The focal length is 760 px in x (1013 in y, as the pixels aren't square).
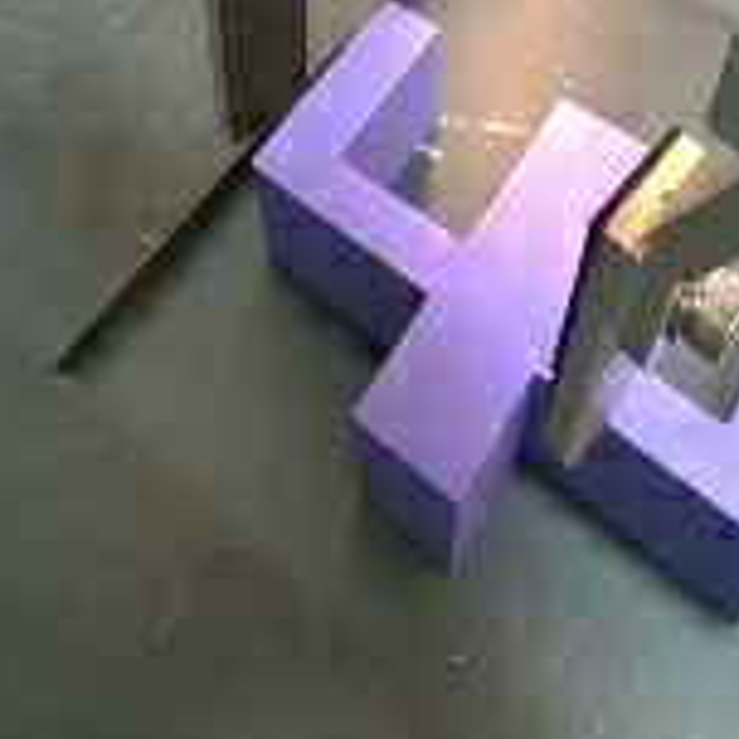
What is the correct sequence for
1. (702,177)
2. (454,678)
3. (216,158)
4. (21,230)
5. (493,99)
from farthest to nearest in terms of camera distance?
(493,99)
(216,158)
(21,230)
(454,678)
(702,177)

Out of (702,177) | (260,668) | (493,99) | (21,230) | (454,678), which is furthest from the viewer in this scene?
(493,99)

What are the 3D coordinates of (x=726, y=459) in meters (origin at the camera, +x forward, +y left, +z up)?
(0.173, -0.081, -0.015)

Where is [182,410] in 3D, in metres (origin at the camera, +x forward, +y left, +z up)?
(0.219, 0.054, -0.009)

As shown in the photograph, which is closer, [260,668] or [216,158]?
[260,668]

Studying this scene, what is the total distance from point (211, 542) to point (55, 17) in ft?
0.412

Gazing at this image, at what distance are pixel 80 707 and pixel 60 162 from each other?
0.444ft

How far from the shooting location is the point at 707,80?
27.0 cm

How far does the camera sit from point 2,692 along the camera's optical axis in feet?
0.389

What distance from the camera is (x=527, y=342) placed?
0.188m

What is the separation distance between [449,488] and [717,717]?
0.076 meters

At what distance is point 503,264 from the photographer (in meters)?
0.199

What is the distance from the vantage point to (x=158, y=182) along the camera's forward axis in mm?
234

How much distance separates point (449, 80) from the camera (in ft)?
0.899

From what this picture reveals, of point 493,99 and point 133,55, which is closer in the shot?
point 133,55

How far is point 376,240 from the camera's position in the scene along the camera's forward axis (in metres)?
0.204

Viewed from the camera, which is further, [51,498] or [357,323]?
[357,323]

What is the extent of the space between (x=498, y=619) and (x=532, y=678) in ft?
0.043

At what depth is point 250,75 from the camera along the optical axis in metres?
0.153

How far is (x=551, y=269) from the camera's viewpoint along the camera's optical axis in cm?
19.8

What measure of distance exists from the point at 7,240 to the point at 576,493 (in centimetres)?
16.5

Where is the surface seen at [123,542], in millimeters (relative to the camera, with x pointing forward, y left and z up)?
(166, 54, -29)

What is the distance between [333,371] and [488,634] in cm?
7.2
